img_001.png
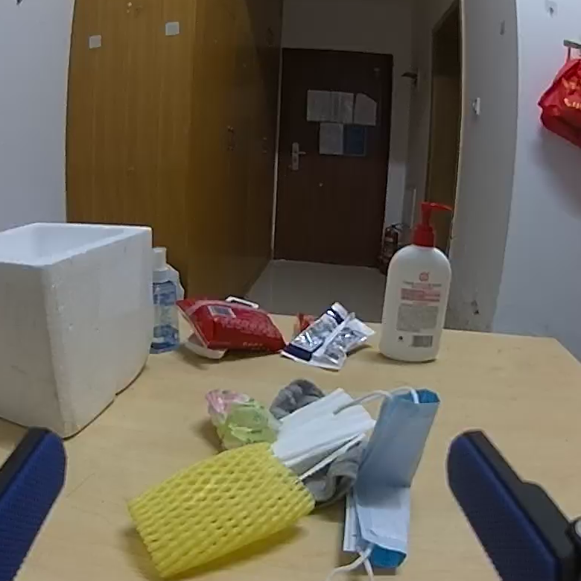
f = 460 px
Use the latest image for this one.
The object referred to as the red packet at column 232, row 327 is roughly 0.110 meters long.
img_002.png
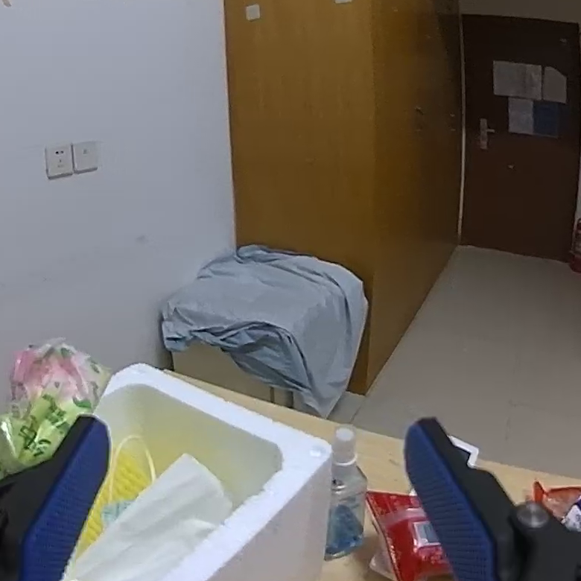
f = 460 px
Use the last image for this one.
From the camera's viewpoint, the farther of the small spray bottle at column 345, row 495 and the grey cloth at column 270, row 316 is the grey cloth.
